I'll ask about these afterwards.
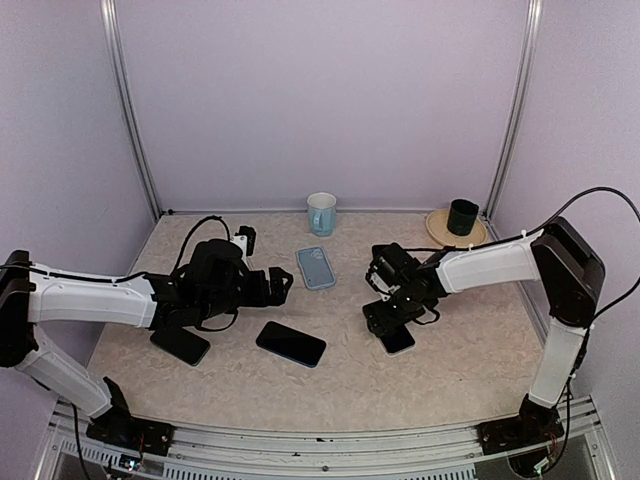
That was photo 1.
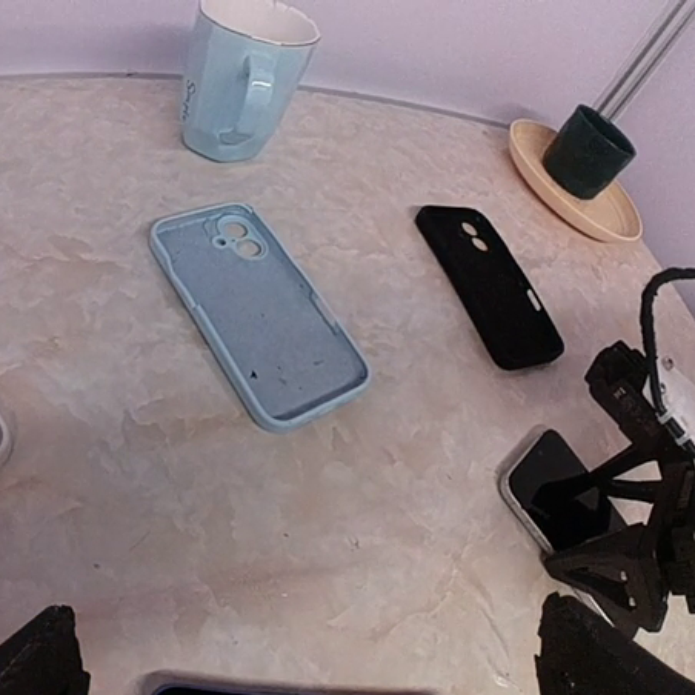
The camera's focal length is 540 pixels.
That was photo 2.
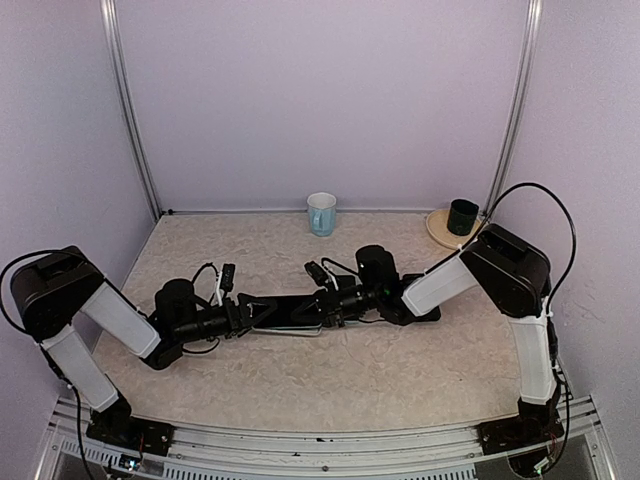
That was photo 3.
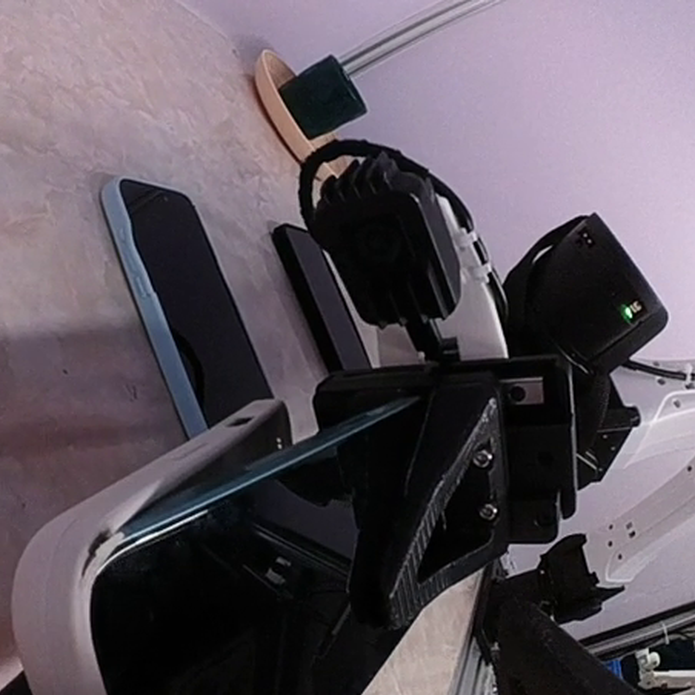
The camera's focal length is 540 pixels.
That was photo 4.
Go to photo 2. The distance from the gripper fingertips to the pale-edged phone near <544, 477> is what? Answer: about 10.8 in
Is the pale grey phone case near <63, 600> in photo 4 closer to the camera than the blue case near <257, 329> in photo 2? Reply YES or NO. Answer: YES
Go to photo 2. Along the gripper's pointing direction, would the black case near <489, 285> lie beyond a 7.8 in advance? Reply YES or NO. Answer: YES
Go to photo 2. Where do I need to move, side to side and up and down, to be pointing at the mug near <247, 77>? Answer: left by 1.4 in, then up by 4.6 in
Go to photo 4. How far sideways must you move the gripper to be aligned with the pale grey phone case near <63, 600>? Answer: left by 1.2 in
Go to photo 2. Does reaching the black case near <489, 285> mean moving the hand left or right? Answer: right
